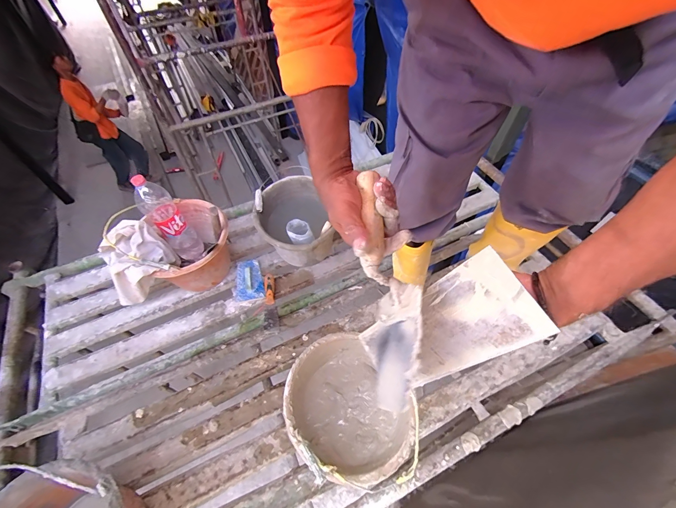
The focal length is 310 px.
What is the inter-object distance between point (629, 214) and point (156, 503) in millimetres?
1000

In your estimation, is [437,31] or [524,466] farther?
[524,466]

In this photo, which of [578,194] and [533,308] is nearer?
[533,308]

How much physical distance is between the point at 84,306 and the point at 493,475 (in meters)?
1.93

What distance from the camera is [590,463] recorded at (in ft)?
3.51

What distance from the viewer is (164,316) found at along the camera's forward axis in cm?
97.7

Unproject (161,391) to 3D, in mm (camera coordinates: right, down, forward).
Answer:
(-484, 379, 842)

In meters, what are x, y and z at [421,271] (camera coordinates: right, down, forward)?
(0.213, 0.044, 0.784)

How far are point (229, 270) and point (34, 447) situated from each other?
0.70 metres

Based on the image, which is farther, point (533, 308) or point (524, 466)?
point (524, 466)

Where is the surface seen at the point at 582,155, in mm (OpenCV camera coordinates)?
(416, -168, 521)

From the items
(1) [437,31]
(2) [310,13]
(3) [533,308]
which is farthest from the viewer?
(1) [437,31]

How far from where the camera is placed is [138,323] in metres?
0.96

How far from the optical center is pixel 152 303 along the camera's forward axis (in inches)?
38.81

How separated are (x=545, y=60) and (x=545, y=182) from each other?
0.27 m

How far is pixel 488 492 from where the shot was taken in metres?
1.46

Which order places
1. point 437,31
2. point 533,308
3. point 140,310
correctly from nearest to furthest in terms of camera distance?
point 533,308 → point 437,31 → point 140,310

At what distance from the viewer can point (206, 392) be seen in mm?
836

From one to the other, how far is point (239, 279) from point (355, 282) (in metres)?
0.38

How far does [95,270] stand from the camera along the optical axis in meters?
1.06

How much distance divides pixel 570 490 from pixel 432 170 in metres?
1.21

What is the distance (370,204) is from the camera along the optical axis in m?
0.39

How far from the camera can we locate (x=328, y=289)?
3.282 feet
